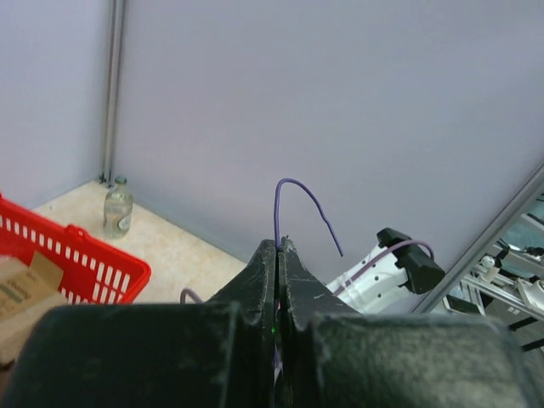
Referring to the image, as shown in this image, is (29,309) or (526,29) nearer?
(29,309)

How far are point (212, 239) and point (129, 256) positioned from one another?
0.492 m

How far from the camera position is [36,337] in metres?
0.033

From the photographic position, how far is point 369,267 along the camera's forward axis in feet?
1.802

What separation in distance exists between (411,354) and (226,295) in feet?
0.199

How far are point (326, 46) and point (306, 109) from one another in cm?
13.8

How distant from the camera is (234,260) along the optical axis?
939 millimetres

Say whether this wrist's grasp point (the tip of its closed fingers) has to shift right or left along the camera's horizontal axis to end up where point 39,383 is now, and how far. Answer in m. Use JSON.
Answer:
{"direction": "left", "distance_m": 0.022}

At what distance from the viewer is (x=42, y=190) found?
0.865m

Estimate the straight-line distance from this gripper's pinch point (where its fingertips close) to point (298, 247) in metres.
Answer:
0.813

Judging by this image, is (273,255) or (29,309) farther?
(29,309)

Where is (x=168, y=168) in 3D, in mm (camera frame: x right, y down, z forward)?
(-317, -106, 978)

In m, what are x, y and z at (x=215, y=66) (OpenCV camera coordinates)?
(-0.146, -0.330, 0.791)

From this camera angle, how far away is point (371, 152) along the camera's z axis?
0.760 metres

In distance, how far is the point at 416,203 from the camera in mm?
779

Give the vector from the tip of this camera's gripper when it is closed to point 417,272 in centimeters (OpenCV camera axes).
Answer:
(22.6, 9.0, 38.1)

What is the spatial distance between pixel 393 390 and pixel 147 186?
1.090 meters

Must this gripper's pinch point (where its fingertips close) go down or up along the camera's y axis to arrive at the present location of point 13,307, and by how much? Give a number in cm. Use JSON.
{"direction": "down", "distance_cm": 13.3}

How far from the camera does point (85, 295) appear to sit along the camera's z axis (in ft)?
1.885

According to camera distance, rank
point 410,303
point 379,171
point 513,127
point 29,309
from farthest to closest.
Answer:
point 410,303 → point 379,171 → point 513,127 → point 29,309

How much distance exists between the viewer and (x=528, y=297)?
135.8 centimetres

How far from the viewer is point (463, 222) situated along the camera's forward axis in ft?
2.500

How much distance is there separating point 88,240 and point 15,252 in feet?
0.536

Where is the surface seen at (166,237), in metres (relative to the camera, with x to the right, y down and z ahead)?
(-0.306, 0.092, 0.921)

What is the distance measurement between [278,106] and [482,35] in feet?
1.383

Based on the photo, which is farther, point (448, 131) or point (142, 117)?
point (142, 117)

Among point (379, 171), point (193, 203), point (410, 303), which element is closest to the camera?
point (379, 171)
